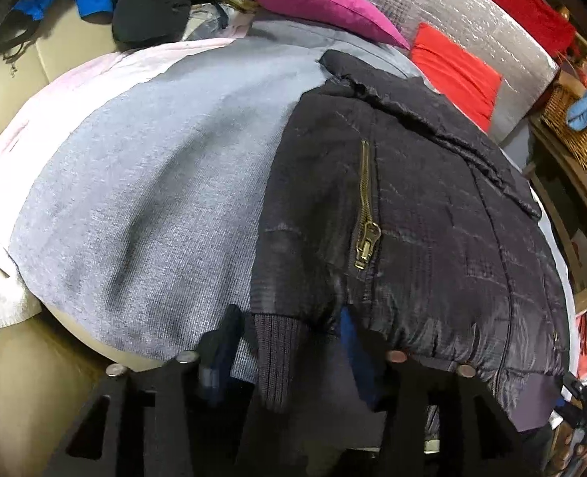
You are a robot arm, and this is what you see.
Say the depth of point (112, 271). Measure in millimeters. 113 millimeters.
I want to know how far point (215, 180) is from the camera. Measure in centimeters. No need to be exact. 16 centimeters.
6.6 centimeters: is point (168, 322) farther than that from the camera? Yes.
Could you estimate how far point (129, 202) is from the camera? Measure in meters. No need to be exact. 0.13 meters.
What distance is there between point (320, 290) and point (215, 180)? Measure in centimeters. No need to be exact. 10 centimeters.
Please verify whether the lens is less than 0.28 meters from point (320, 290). Yes.
